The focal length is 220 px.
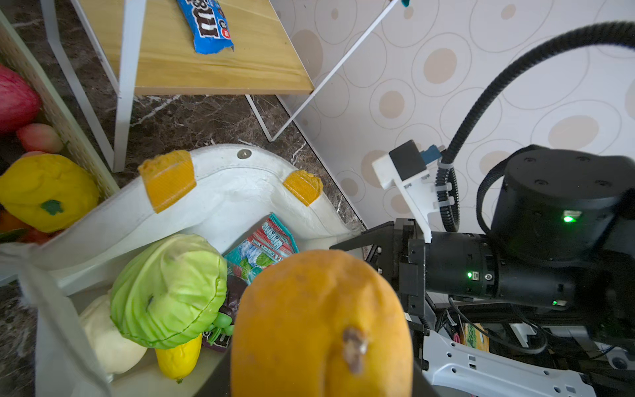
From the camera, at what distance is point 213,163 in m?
0.19

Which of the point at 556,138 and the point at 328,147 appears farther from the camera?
the point at 328,147

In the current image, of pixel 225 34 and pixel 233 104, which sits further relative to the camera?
pixel 233 104

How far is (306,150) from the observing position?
22.99 inches

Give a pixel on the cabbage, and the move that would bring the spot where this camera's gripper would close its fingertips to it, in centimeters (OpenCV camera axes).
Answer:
(168, 292), offset (-12.3, 2.3, 9.3)

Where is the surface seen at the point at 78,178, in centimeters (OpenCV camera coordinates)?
(-24.0, -2.0, 22.5)

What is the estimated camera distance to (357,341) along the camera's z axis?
53 mm

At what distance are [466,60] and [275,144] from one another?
1.358 ft

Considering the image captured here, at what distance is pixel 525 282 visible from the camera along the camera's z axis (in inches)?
6.93

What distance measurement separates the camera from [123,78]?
195mm

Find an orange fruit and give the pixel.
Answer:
[319,323]

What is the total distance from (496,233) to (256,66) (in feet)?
1.14

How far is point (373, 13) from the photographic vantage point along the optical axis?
0.46 m

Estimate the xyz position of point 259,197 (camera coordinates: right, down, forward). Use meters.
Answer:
(-0.067, -0.002, 0.271)

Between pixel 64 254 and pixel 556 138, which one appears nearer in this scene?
pixel 64 254

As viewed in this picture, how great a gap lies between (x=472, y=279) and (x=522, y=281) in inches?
1.33

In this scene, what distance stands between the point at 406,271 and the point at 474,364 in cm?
25.1

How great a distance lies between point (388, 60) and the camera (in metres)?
0.48

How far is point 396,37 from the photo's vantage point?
45.7 cm

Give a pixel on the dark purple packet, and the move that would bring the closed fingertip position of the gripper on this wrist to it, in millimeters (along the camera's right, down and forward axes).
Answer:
(236, 287), offset (-98, 54, 188)
